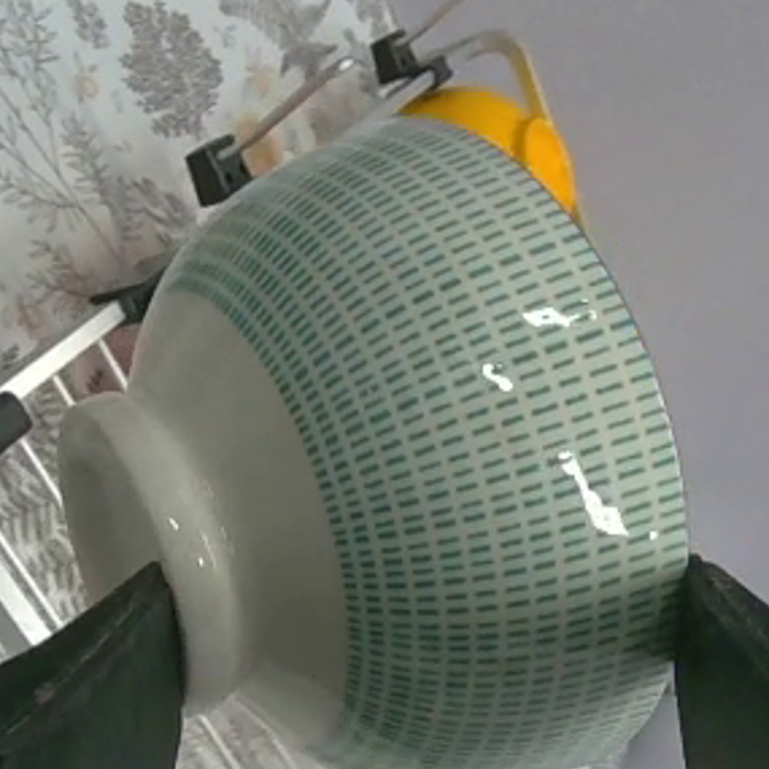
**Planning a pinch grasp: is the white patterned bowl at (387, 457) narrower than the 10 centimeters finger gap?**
Yes

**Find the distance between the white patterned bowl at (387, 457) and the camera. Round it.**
0.13 meters

